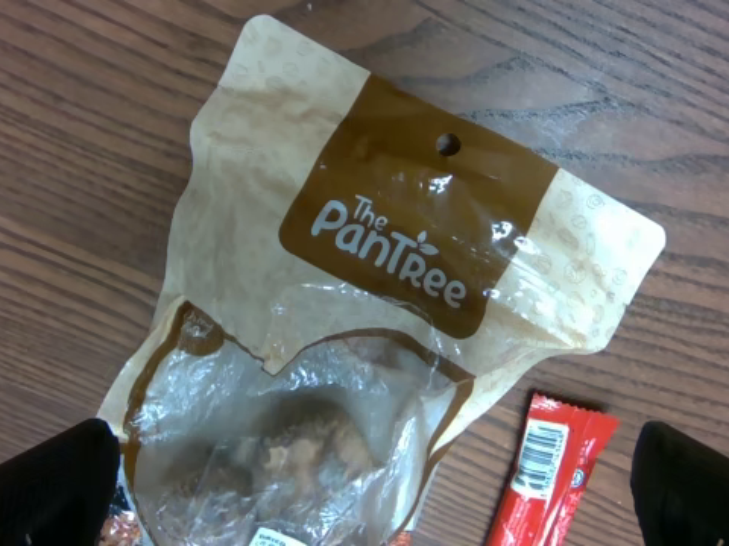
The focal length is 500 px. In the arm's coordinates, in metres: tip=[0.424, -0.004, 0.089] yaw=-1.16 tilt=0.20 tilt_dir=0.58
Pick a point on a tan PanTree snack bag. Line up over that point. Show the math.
Tan PanTree snack bag: pixel (400, 260)
Spot straight below the gripper: (373, 326)
Error right in the picture ~ 0.009 m
Error up in the picture ~ 0.022 m
Picture right, in the arm's axes = (cos(yaw), sin(yaw)) = (cos(-1.16), sin(-1.16)) = (0.399, -0.917)
Picture up, in the arm's axes = (-sin(yaw), cos(yaw)) = (0.917, 0.399)
Move = error right * picture right + error up * picture up = 0.009 * (0.399, -0.917) + 0.022 * (0.917, 0.399) = (0.024, 0.001) m
Goal = tip + move = (0.424, -0.004) + (0.024, 0.001) = (0.448, -0.003) m
Distance to move = sqrt(0.024**2 + 0.001**2) = 0.024 m
Lined up to begin with (within 0.02 m)? 0.024 >= 0.02, so no
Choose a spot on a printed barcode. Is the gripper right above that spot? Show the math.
Printed barcode: pixel (544, 440)
Spot straight below the gripper: (373, 326)
Error right in the picture ~ 0.066 m
Error up in the picture ~ -0.053 m
Picture right, in the arm's axes = (cos(yaw), sin(yaw)) = (cos(-1.16), sin(-1.16)) = (0.399, -0.917)
Picture up, in the arm's axes = (-sin(yaw), cos(yaw)) = (0.917, 0.399)
Move = error right * picture right + error up * picture up = 0.066 * (0.399, -0.917) + (-0.053) * (0.917, 0.399) = (-0.022, -0.082) m
Goal = tip + move = (0.424, -0.004) + (-0.022, -0.082) = (0.402, -0.086) m
Distance to move = sqrt((-0.022)**2 + (-0.082)**2) = 0.085 m
Lined up (within 0.02 m)? 0.085 >= 0.02, so no
